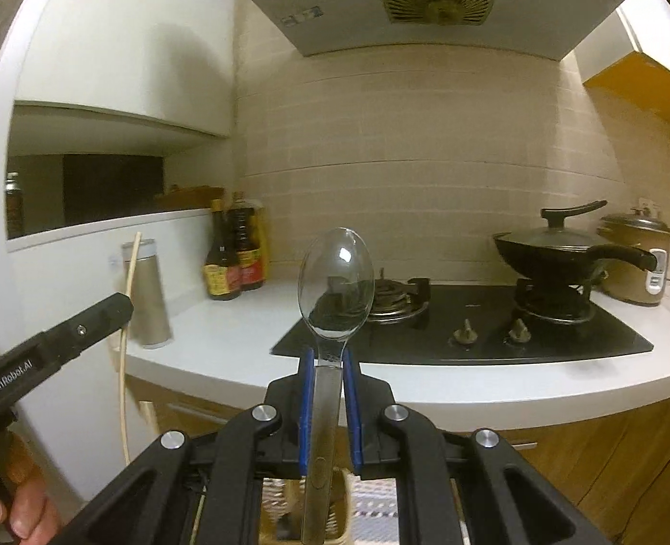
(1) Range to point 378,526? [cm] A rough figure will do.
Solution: The camera is separated from point 378,526 by 24 cm.
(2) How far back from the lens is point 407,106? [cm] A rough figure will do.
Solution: The distance between the lens and point 407,106 is 78 cm.
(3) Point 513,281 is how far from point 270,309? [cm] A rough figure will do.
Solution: The real-world distance between point 270,309 and point 513,281 is approximately 73 cm.
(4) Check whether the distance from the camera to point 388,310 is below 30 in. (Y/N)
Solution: Y.
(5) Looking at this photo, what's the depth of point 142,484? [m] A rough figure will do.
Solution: In this image, the depth of point 142,484 is roughly 0.04 m.
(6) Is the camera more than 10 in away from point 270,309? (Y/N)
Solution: Y.
